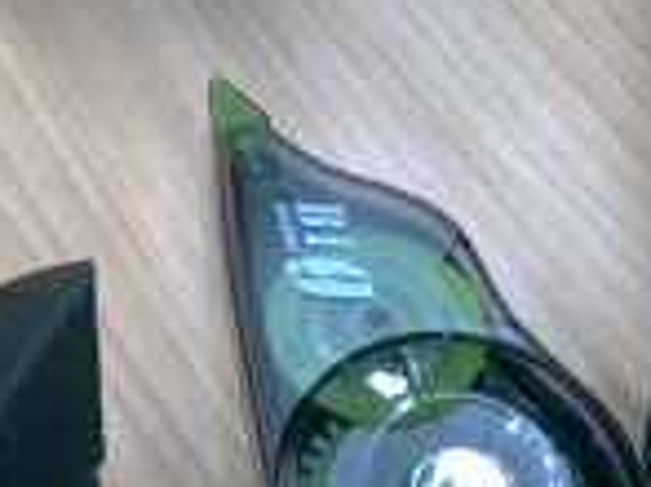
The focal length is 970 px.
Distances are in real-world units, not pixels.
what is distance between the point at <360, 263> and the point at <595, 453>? 4.1 centimetres
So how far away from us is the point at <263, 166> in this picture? 14.9 centimetres
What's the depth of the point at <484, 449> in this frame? 12.5 centimetres
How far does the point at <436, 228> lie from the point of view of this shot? 14.6 centimetres
